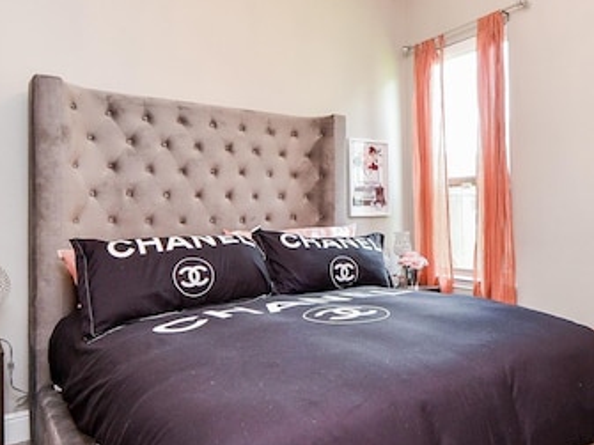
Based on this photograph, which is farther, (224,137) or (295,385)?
(224,137)

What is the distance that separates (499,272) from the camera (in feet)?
10.8

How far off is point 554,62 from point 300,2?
183 centimetres

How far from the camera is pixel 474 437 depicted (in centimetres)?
129

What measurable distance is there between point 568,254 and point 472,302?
1.21m

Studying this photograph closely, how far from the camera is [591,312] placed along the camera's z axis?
2831 millimetres

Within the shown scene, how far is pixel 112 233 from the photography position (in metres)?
2.97

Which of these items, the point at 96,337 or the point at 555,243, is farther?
the point at 555,243

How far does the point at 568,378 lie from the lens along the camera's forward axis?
1.54m

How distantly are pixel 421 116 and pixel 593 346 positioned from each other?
8.41 feet

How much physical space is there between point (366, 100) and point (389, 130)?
0.31m

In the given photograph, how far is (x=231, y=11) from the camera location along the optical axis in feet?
11.2

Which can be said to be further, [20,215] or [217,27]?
[217,27]

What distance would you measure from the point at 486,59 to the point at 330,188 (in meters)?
1.41

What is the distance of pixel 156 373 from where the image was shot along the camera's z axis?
5.05 feet

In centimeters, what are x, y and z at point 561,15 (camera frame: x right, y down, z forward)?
(165, -130, 290)

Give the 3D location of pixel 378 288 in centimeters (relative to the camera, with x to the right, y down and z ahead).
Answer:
(46, 36, 278)

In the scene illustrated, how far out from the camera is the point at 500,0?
10.7 feet

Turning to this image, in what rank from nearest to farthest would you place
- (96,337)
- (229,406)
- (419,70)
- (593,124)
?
(229,406), (96,337), (593,124), (419,70)

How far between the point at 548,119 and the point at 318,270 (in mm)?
1779

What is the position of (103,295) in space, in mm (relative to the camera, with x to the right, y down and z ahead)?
(-760, 291, 2244)

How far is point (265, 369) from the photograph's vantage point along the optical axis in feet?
4.67

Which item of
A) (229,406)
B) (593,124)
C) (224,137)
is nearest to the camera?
(229,406)
